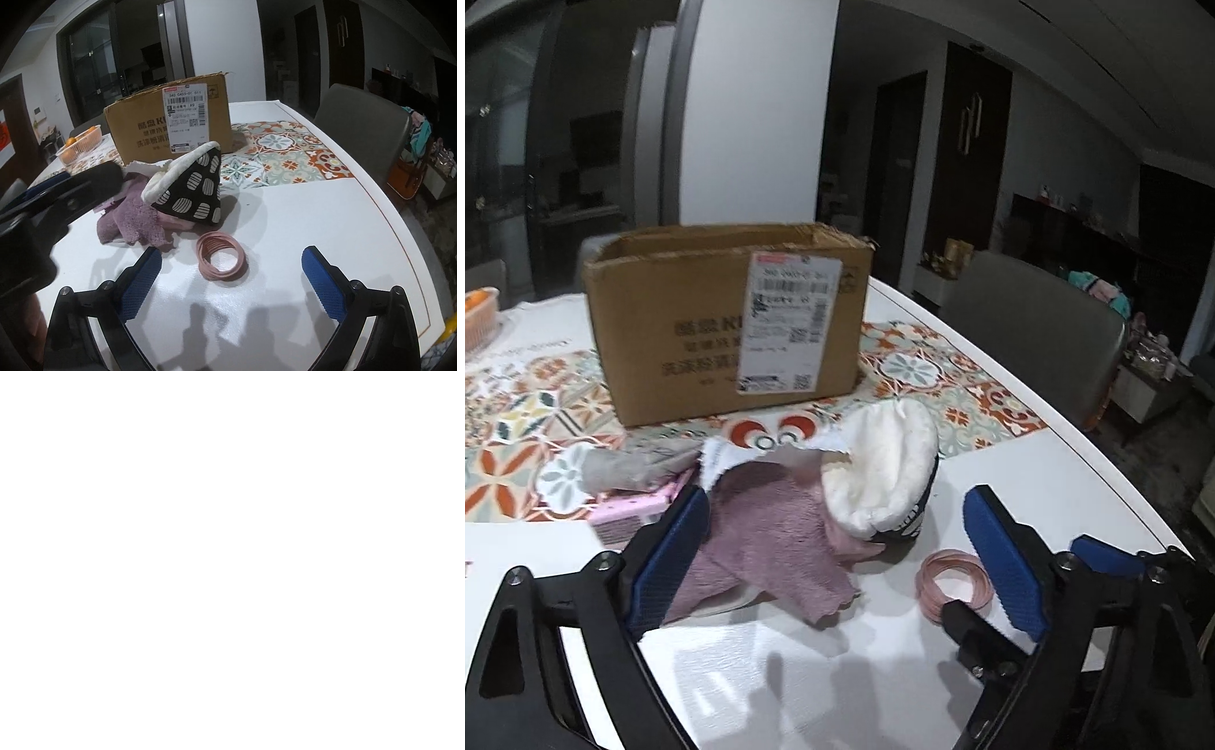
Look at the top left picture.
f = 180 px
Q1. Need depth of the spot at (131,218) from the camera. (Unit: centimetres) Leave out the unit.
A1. 16.1

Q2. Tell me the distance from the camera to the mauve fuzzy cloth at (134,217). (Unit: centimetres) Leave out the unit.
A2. 16.4

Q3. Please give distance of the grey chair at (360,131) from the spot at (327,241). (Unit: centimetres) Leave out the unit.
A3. 32.5

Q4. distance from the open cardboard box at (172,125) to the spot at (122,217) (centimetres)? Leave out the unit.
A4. 18.8

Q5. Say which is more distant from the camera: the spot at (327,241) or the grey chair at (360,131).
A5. grey chair at (360,131)

